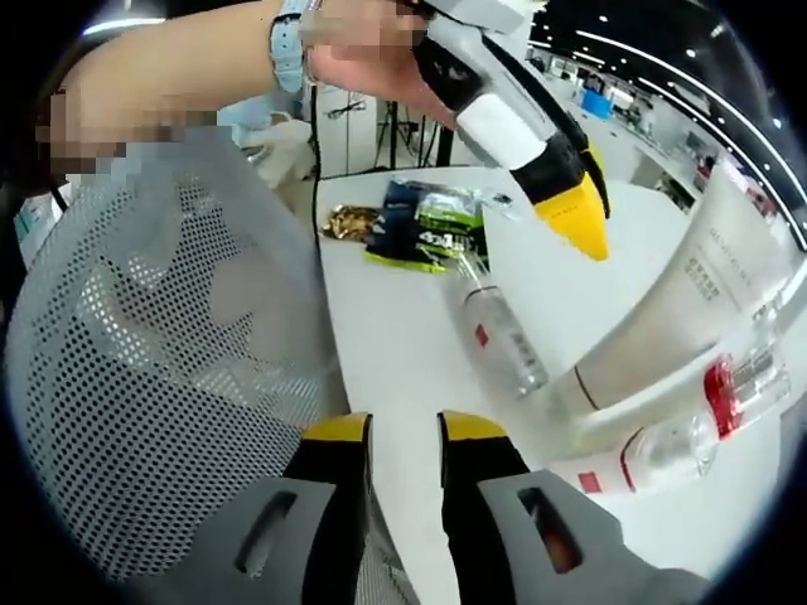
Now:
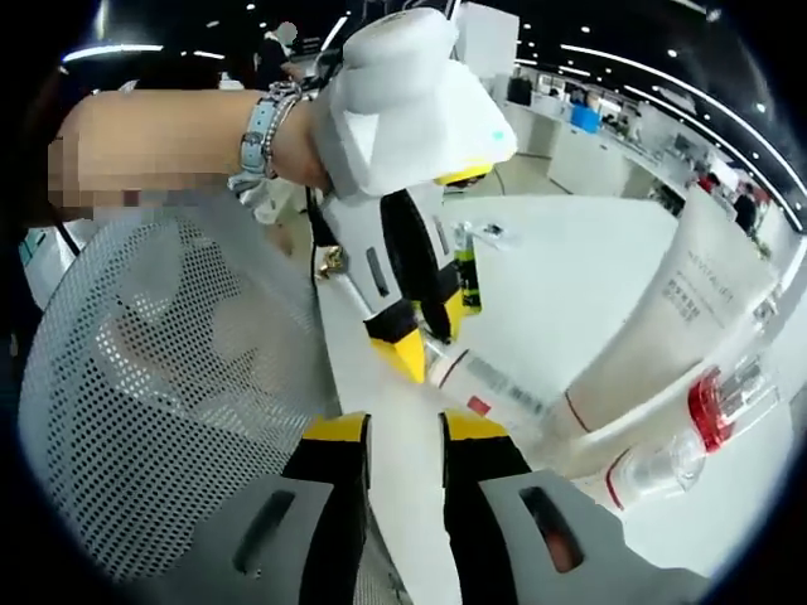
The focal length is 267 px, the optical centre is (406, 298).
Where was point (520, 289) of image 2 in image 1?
[529, 260]
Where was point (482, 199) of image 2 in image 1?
[491, 171]
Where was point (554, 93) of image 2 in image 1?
[565, 77]
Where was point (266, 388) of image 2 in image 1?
[265, 352]
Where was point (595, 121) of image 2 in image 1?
[607, 109]
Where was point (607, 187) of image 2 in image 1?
[615, 173]
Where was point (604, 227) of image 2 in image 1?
[613, 210]
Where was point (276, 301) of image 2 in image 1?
[278, 259]
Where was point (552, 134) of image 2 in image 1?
hidden
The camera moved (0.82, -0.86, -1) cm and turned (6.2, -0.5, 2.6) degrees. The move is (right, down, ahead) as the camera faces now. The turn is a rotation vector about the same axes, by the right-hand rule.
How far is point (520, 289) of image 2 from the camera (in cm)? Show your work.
In image 1: (529, 260)
Lens distortion: too large to triangulate
Depth ≈ 27.2 cm
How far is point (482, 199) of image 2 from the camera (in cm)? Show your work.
In image 1: (491, 171)
Lens distortion: too large to triangulate
Depth ≈ 41.0 cm
